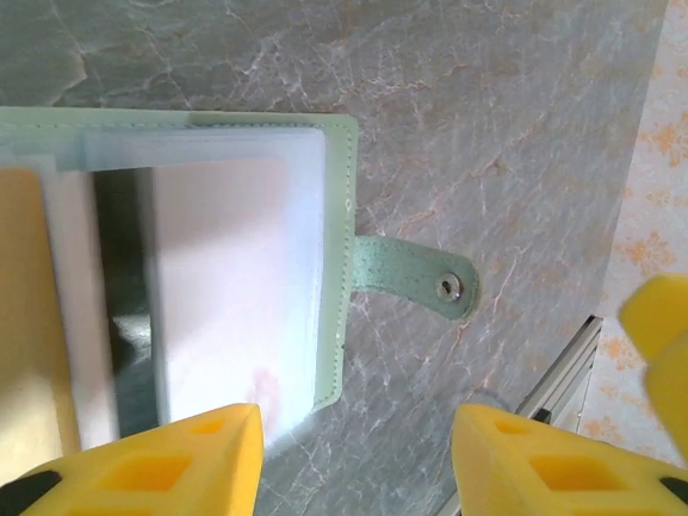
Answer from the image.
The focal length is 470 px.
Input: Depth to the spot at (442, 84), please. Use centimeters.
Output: 18.8 cm
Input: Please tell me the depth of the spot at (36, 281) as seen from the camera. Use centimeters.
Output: 8.9 cm
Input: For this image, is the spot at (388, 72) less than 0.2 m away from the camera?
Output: yes
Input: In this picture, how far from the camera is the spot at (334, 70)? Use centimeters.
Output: 14.2 cm
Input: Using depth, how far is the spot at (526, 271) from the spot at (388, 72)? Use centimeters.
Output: 21.8 cm
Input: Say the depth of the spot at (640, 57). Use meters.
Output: 0.427 m
